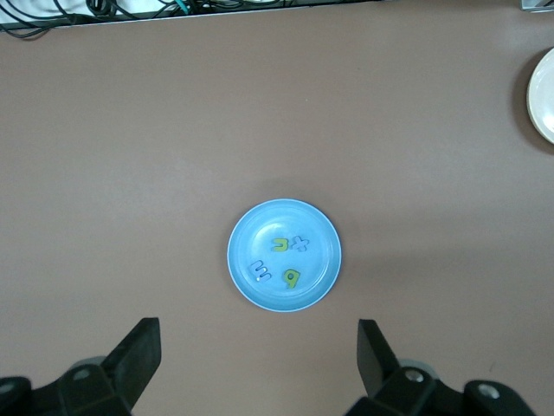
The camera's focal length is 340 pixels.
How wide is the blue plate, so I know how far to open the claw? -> 20.1 cm.
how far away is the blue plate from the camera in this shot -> 60.7 cm.
